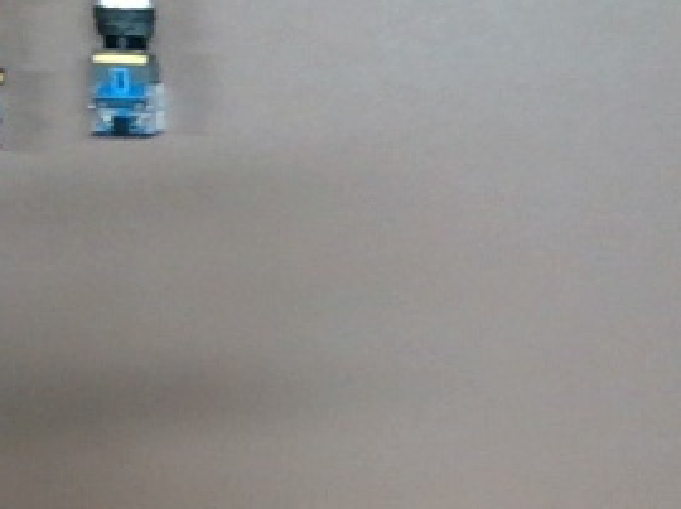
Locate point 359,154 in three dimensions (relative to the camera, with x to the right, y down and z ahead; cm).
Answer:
(1.0, -5.1, 52.4)

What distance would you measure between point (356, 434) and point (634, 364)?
16.3 cm

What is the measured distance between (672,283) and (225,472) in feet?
0.897

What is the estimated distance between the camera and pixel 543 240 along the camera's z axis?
1.761ft

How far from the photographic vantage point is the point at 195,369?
0.541 metres

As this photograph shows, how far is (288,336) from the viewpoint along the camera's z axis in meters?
0.540

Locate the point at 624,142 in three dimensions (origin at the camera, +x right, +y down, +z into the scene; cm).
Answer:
(15.0, -5.8, 52.9)

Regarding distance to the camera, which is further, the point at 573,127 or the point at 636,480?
the point at 636,480

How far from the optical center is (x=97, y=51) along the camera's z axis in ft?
1.663

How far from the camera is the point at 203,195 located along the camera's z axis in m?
0.523

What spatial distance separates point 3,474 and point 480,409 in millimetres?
275

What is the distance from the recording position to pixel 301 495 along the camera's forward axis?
21.94 inches

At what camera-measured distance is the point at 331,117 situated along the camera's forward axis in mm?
519

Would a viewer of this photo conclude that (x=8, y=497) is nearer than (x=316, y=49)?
No

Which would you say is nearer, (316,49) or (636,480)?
(316,49)

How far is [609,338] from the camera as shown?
54.8cm

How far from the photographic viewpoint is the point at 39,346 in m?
0.534

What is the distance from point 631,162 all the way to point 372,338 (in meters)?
0.168

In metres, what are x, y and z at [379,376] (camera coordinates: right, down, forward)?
(0.022, 0.069, 0.546)

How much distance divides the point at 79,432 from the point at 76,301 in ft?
0.249

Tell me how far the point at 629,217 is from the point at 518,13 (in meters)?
0.123
